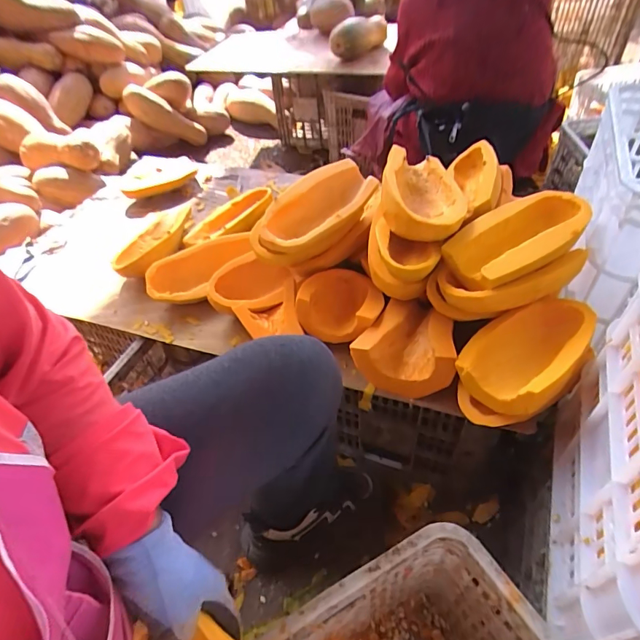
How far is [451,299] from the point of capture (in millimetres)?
563

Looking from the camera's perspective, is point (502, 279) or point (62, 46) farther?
point (62, 46)

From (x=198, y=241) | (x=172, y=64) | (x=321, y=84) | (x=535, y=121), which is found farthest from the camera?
(x=172, y=64)

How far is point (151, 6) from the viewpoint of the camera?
5.558ft

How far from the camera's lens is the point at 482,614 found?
51.3 centimetres

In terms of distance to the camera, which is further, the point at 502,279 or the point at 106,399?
the point at 502,279

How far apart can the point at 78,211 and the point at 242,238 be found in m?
0.510

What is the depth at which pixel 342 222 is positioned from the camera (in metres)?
0.702

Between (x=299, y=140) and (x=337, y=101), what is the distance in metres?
0.277

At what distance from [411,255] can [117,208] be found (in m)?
0.745

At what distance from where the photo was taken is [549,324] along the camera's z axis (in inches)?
22.30

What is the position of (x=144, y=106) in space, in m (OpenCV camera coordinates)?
(-0.631, -0.768, 1.538)

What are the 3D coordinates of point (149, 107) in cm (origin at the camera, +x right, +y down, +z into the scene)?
(-61.6, -76.6, 153.9)

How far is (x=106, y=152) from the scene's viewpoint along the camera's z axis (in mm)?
1353

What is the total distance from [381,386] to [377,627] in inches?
14.34

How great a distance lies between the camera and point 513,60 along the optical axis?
0.937 m

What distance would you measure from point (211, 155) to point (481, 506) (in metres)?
1.568

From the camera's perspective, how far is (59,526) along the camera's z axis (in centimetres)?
26.7

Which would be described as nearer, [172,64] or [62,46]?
[62,46]

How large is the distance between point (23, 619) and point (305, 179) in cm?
67.5

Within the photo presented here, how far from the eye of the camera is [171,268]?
784 millimetres

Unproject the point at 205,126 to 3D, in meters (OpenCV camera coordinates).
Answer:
(-0.467, -0.787, 1.736)

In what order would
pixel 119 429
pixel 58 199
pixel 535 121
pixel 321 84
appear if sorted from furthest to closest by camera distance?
pixel 321 84
pixel 58 199
pixel 535 121
pixel 119 429
